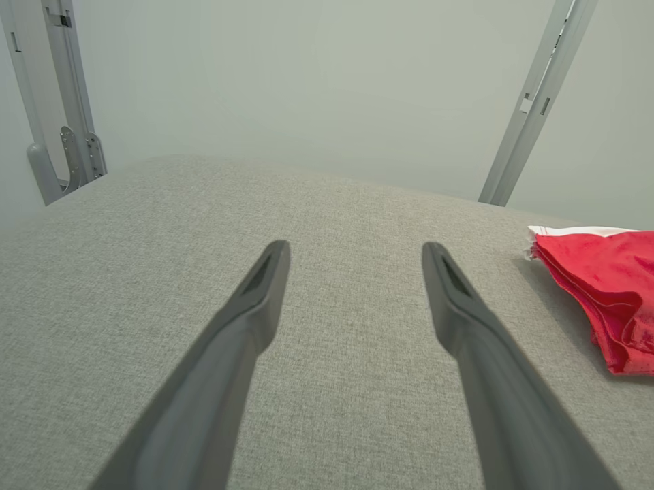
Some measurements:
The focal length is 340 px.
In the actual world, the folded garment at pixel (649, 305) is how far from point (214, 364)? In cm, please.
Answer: approximately 29.6 centimetres
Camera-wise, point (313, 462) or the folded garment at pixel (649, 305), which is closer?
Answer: point (313, 462)
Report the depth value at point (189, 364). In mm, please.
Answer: approximately 68 millimetres
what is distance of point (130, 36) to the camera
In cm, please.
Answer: approximately 70.6 centimetres
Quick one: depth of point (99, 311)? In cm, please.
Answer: approximately 23.7 centimetres
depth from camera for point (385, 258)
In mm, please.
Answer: approximately 315 millimetres
